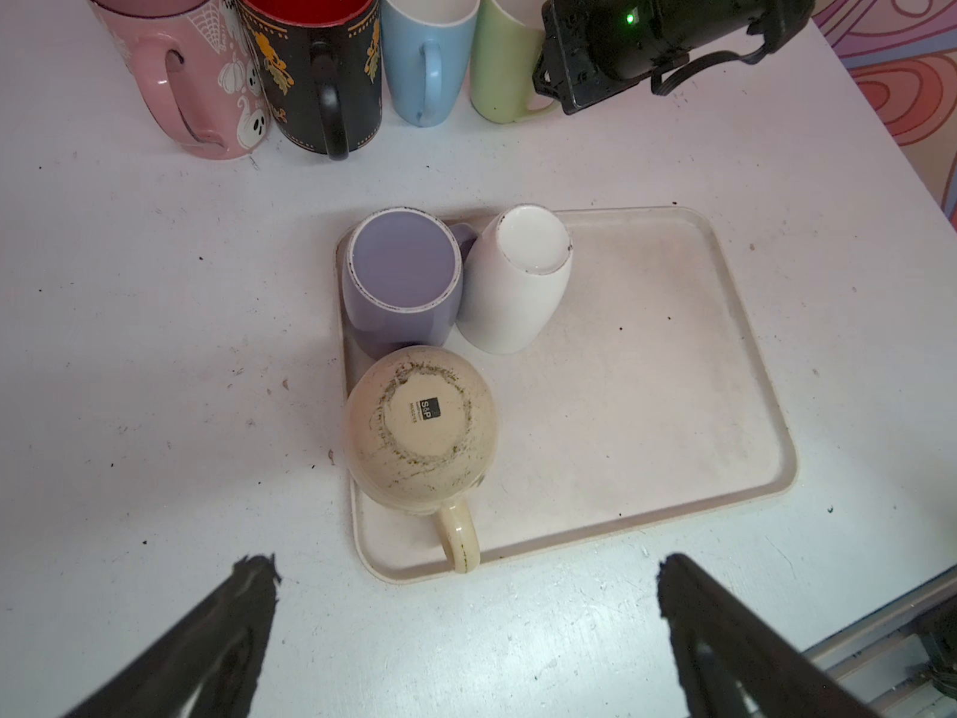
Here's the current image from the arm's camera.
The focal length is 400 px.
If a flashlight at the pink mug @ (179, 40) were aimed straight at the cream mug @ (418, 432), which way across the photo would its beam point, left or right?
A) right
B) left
A) right
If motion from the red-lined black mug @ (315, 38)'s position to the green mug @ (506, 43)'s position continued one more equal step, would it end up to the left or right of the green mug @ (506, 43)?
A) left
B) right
B) right
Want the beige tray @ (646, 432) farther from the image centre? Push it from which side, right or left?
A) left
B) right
A) left
